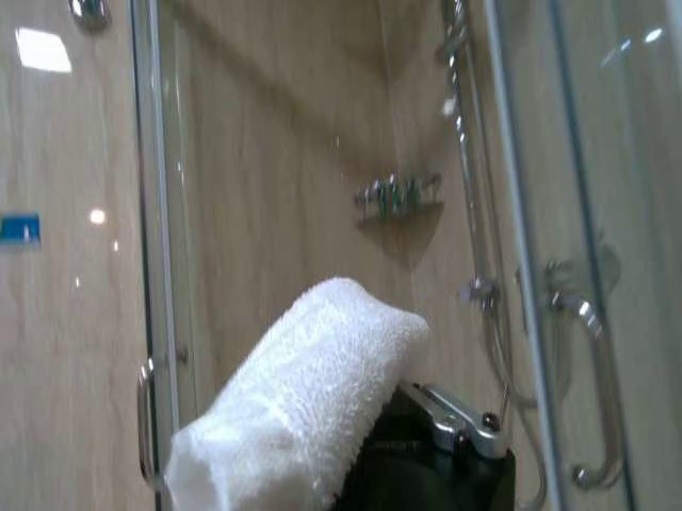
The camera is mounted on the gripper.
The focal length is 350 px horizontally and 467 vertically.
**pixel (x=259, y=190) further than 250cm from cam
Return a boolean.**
false

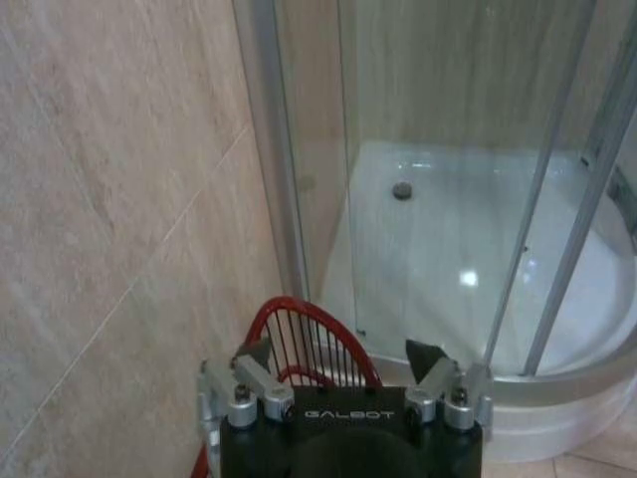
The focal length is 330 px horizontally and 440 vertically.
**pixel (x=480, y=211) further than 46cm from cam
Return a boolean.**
true

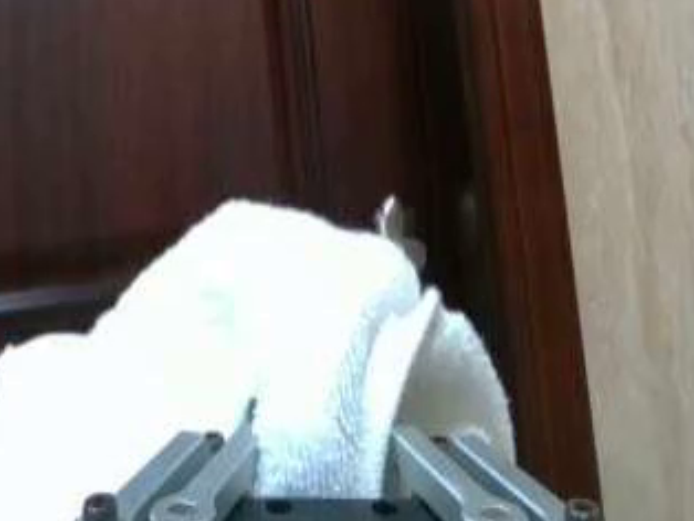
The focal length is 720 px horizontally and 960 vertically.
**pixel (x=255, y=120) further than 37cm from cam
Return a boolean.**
true

